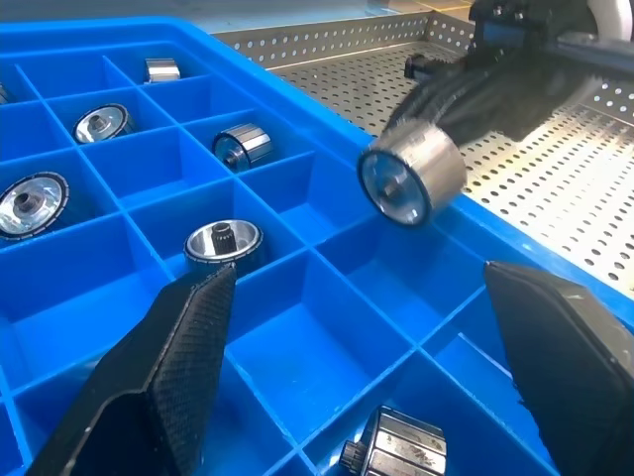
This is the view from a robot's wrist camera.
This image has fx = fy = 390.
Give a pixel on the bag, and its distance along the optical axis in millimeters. I can't find the bag in this picture.
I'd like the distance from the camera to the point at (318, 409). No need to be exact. Around 146mm
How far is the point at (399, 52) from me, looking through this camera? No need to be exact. Around 543mm
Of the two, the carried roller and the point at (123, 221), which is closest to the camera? The carried roller
